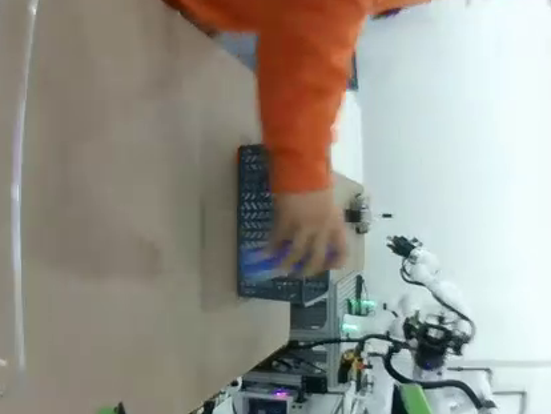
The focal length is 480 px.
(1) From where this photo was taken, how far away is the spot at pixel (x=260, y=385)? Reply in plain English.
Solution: Close to 2.839 m.
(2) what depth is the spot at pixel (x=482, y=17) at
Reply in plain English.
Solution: About 4.057 m.
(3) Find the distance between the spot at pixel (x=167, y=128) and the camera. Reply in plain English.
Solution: Maybe 0.637 m.
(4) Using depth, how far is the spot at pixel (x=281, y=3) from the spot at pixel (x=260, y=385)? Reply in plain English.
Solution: Somewhere around 2.693 m.
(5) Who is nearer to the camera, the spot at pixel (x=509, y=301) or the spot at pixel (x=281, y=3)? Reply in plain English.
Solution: The spot at pixel (x=281, y=3) sits closer.
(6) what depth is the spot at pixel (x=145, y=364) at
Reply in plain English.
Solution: 0.565 m, roughly.
